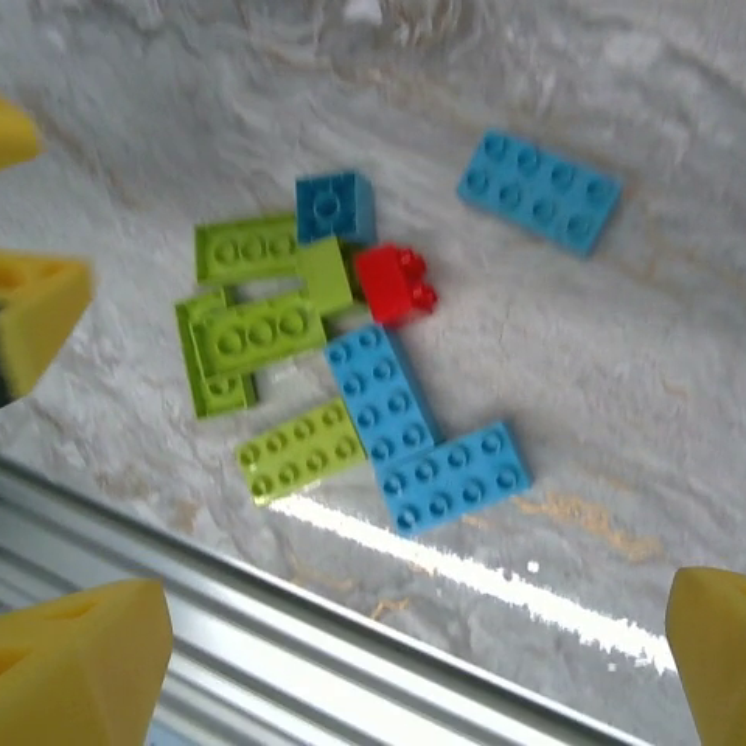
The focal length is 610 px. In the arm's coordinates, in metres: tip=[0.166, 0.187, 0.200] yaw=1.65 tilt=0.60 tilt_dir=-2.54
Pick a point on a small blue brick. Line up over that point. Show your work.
Small blue brick: at (334, 201)
Going straight down, the gripper lands at: (551, 477)
Gap right in the image ~ -0.092 m
Gap up in the image ~ 0.130 m
Image right, in the arm's axes = (cos(yaw), sin(yaw)) = (cos(1.65), sin(1.65)) = (-0.079, 0.997)
Image up, in the arm's axes = (-sin(yaw), cos(yaw)) = (-0.997, -0.079)
Move = gap right * image right + gap up * image up = -0.092 * (-0.079, 0.997) + 0.130 * (-0.997, -0.079) = (-0.122, -0.102) m
New position = tip + move = (0.166, 0.187) + (-0.122, -0.102) = (0.044, 0.085) m
Distance to move = sqrt((-0.122)**2 + (-0.102)**2) = 0.159 m
Lined up before moving (within 0.02 m)? 0.159 >= 0.02, so no
